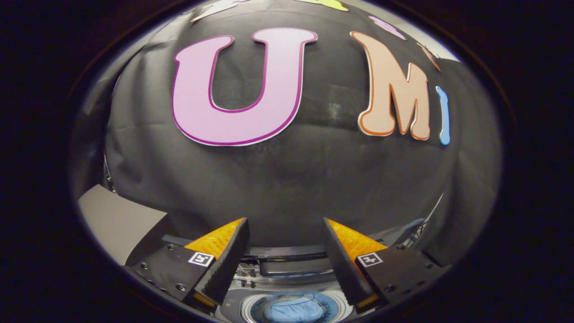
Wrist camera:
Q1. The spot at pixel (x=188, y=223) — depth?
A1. Maybe 12.1 inches.

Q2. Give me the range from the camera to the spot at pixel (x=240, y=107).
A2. It's about 8.9 inches away.

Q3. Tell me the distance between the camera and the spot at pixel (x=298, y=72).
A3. 7.8 inches from the camera.

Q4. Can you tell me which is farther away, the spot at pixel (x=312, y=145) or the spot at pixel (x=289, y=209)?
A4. It would be the spot at pixel (x=289, y=209).

